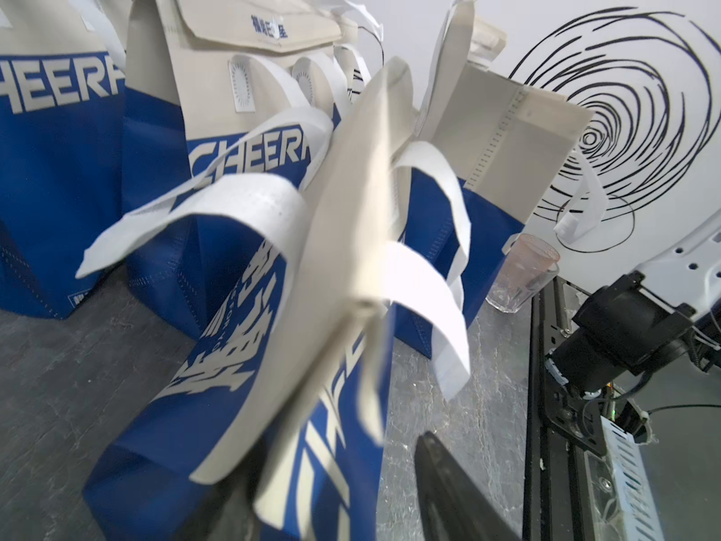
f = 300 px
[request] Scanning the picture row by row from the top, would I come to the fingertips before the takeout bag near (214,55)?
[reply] no
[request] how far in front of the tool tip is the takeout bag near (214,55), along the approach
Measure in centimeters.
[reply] 17.2 cm
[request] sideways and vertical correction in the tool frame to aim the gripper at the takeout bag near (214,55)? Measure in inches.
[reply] 3.2 in left, 4.6 in up
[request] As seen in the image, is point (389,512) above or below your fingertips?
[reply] below
